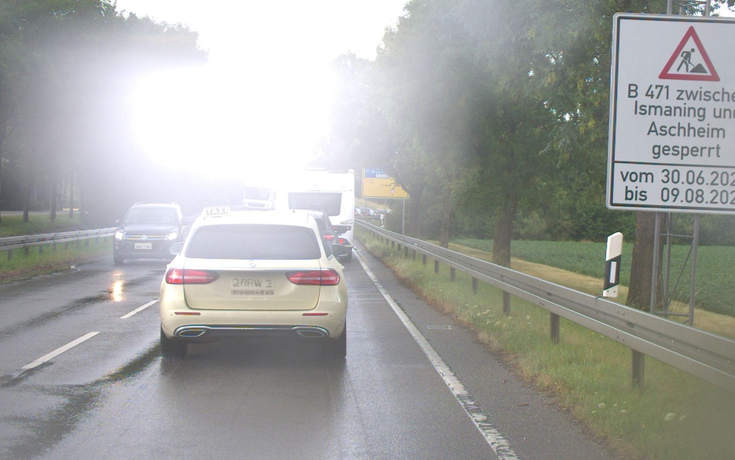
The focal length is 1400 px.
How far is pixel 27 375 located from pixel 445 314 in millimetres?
8670

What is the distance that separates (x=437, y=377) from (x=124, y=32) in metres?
54.0

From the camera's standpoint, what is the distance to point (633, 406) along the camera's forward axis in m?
10.1

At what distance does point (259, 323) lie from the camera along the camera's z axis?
1281 cm

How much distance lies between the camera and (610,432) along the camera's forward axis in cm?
910

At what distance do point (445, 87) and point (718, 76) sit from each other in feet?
74.6

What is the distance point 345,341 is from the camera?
13.1 m

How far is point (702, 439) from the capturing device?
8.75m

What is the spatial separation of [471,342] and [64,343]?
4.54 metres

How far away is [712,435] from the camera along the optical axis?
8.86 metres

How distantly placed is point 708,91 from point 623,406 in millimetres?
8679

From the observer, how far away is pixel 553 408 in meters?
10.6

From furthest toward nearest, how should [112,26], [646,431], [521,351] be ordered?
1. [112,26]
2. [521,351]
3. [646,431]

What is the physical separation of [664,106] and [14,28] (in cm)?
4711

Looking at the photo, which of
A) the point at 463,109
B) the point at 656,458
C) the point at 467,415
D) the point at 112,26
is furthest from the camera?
the point at 112,26

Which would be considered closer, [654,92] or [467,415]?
[467,415]

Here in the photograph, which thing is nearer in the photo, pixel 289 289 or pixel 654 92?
pixel 289 289

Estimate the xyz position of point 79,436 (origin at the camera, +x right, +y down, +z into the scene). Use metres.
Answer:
(-1.90, 1.35, 9.21)

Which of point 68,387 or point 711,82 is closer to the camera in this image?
point 68,387

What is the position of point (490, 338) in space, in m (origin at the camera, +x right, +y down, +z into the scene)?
(1.41, 1.24, 16.16)

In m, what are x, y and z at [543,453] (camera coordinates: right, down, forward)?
(1.09, 1.37, 8.68)

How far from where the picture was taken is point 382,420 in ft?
32.9

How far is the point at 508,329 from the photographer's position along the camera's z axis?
637 inches
